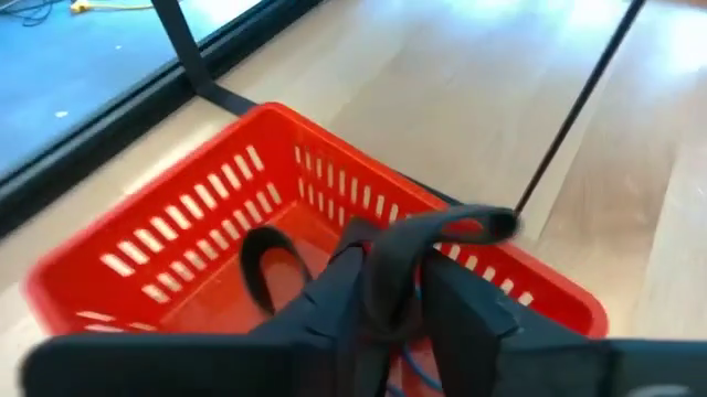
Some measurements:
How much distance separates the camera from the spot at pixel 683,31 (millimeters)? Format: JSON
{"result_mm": 269}
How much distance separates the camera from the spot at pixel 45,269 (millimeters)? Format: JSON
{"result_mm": 119}
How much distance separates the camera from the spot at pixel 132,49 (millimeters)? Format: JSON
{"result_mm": 1765}
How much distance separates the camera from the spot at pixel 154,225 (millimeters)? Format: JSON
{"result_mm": 144}
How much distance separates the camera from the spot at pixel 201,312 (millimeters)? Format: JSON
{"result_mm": 163}
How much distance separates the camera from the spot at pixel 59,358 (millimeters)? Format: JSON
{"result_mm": 35}
